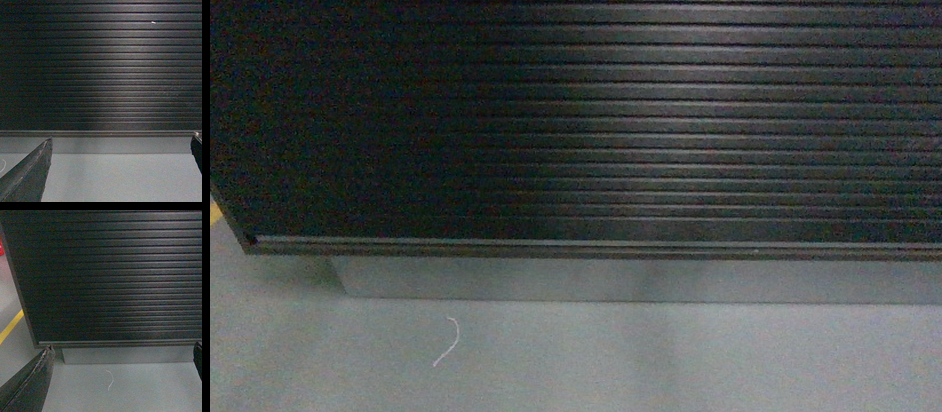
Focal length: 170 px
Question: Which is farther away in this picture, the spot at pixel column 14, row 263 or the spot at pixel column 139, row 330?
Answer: The spot at pixel column 139, row 330, I'd say.

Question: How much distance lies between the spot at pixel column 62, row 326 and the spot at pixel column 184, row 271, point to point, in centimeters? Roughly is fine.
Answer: I'd say 48cm.

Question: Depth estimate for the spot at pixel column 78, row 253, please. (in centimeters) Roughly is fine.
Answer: Looks like 52cm.

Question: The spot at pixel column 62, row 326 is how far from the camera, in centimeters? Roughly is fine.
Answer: Maybe 68cm.

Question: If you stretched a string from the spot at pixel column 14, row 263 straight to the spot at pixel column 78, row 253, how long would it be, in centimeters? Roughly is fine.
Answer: 20cm

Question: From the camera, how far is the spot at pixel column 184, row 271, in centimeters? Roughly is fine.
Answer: The depth is 53cm.

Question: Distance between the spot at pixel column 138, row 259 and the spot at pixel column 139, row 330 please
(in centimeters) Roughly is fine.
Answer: I'd say 28cm.

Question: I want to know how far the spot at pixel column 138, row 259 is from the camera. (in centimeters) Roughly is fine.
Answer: Its depth is about 53cm.

